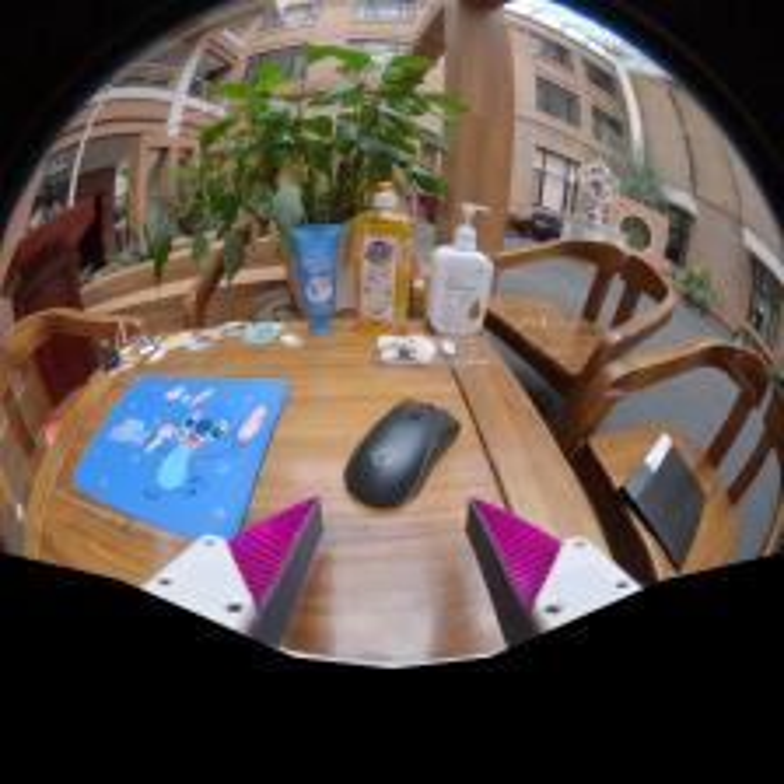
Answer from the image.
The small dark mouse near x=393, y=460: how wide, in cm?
5.6
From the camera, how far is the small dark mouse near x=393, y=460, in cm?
22.9
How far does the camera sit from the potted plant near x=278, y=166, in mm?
586
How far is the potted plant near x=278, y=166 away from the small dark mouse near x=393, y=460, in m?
0.785
